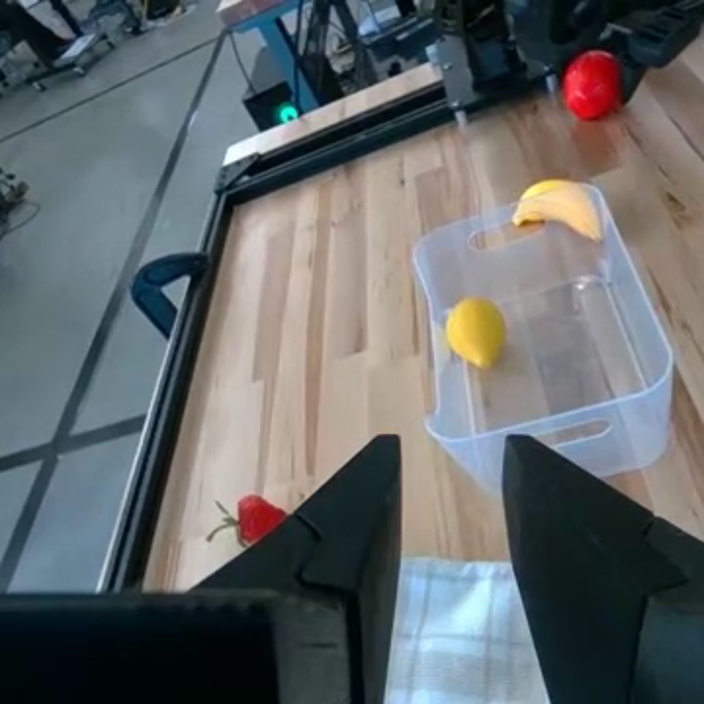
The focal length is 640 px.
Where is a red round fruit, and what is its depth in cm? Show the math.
Location: (593, 83)
Edges: (593, 51), (593, 120)
Apparent size = 120 − 51 = 69 px
Actual size ≈ 6.5 cm
Depth = focal length × actual size ÷ apparent size = 640 × 6.5 ÷ 69 = 60.3 cm
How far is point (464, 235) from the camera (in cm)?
51.5
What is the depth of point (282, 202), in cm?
79.8
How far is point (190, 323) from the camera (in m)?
0.673
